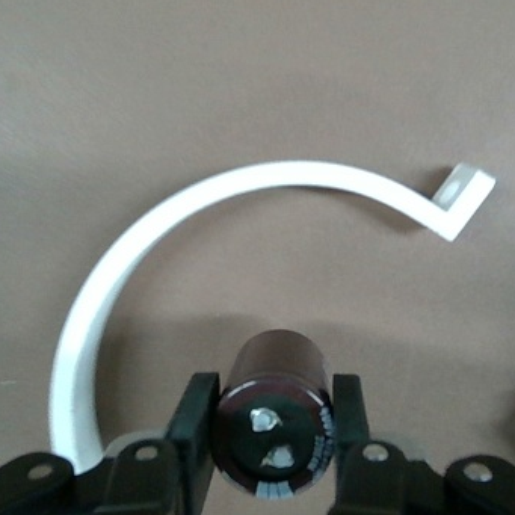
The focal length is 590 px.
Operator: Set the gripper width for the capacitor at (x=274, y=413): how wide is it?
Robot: 0.028 m
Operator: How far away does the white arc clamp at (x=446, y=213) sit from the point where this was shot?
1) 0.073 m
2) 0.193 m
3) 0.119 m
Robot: 2
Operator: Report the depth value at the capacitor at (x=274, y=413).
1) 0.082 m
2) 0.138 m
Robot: 2
